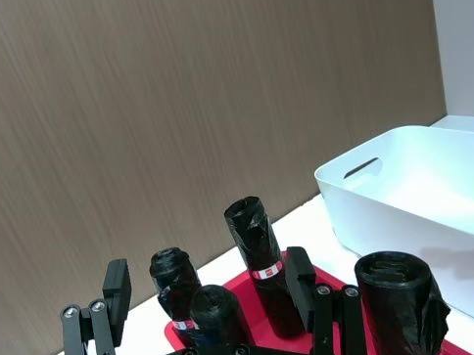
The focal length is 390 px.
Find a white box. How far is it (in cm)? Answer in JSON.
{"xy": [423, 196], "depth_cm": 59.6}
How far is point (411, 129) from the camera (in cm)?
58.5
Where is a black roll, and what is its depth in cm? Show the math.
Location: (406, 308)
Endpoints: (370, 325), (447, 306)
Span in pixels = √((447 - 370)² + (325 - 306)²) = 79 px
Actual span ≈ 5.3 cm
Distance from the camera = focal length · actual span / span in pixels = 390 · 5.3 / 79 = 26.2 cm
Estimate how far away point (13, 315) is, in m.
0.505
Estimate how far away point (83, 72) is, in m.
0.507
